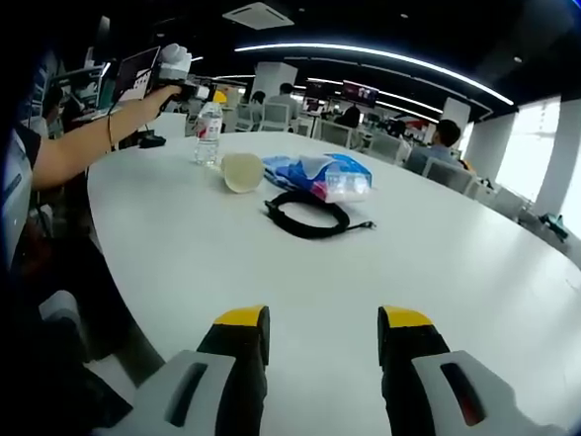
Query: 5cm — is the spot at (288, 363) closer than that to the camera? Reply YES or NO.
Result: NO
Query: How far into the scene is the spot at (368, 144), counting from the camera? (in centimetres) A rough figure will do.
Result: The depth is 286cm.
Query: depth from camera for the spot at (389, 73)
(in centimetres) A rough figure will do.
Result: Somewhere near 413cm.
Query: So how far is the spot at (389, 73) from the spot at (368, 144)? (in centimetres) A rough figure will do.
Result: approx 334cm
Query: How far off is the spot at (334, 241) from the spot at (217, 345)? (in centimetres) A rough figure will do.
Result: 24cm
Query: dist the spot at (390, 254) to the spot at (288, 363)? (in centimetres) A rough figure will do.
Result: Around 22cm.
